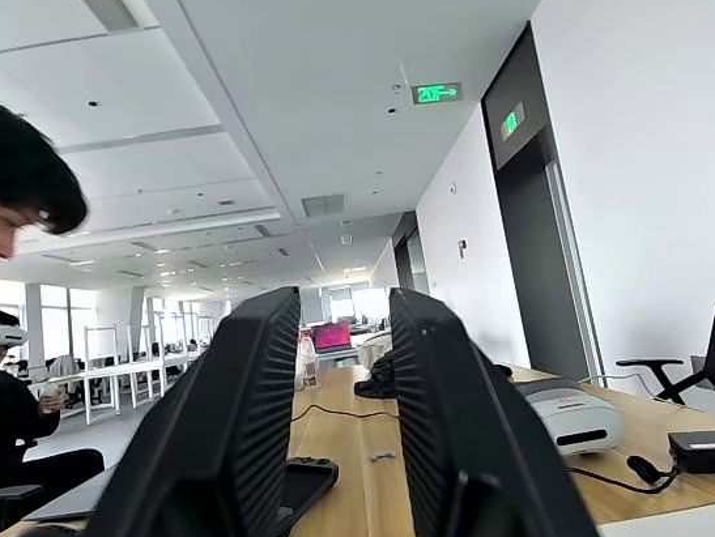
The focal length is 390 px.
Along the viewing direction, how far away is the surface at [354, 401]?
around 46in

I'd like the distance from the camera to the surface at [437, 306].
around 3in

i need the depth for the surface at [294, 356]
around 3in

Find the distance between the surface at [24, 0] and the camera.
around 68in

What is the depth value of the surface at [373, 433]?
around 33in

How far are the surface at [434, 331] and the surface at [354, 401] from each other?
around 46in

